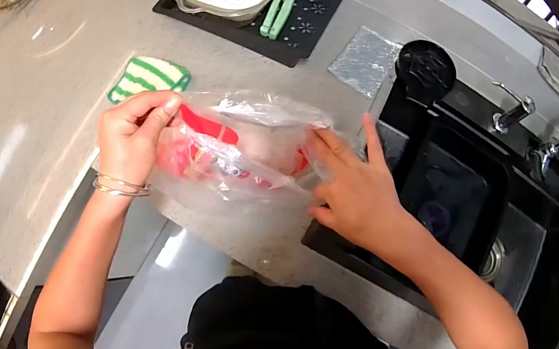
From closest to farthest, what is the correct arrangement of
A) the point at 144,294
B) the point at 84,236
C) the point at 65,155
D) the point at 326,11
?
the point at 84,236
the point at 65,155
the point at 326,11
the point at 144,294

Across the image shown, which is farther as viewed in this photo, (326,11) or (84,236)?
(326,11)

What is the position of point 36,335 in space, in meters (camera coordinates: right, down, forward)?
(-0.251, 0.175, 0.287)

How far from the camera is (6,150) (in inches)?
24.02

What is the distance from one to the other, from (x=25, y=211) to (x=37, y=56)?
36.3 centimetres

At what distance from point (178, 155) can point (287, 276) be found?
0.988ft

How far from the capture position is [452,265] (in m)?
0.33

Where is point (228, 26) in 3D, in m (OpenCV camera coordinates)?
(-0.096, -0.297, 0.670)

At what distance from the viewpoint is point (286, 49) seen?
0.67 meters

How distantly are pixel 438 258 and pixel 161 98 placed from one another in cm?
31.9

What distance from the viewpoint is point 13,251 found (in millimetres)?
560

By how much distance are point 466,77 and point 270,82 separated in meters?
0.41

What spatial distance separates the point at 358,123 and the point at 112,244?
0.47 m

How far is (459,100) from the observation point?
67.1 cm

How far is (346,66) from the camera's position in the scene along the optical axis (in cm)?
66.6

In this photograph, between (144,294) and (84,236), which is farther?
(144,294)

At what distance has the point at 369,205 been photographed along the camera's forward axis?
1.201 ft

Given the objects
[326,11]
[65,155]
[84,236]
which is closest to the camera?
[84,236]

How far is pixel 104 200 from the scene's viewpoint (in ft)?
1.05

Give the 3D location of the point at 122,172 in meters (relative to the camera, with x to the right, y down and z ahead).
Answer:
(-0.148, -0.002, 0.316)

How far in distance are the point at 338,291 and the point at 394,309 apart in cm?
10.9

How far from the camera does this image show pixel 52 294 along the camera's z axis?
30.5 centimetres
